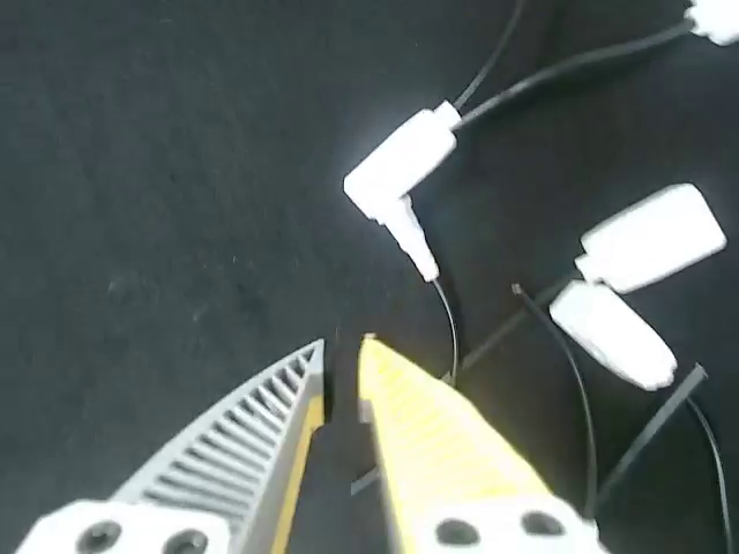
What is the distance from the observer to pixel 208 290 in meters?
0.259

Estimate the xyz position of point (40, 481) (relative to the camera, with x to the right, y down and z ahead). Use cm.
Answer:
(-16.4, 11.0, 27.2)

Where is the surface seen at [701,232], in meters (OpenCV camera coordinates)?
(0.147, -0.016, 0.225)

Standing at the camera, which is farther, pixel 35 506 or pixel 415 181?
pixel 35 506

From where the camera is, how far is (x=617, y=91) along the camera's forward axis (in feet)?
0.789

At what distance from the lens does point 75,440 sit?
26.9 cm

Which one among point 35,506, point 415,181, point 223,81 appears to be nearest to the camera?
point 415,181

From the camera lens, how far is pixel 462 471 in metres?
0.085

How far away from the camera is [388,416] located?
0.102m

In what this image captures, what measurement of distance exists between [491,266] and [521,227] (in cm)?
2.3

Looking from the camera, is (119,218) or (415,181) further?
(119,218)

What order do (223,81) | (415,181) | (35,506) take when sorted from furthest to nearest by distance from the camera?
(35,506) > (223,81) > (415,181)

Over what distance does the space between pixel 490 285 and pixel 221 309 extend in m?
0.132

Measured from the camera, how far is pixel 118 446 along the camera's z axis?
26.8 centimetres

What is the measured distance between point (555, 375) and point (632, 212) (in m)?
0.083

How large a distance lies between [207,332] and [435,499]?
0.200 metres

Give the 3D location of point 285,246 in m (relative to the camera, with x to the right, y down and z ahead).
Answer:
(-0.035, -0.011, 0.255)

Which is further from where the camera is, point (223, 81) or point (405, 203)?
point (223, 81)

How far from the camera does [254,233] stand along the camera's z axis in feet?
0.836

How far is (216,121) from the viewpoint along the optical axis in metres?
0.251

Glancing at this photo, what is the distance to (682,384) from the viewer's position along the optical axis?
0.251 meters

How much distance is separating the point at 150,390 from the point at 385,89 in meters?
0.187

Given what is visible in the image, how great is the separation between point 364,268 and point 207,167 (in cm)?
9.0
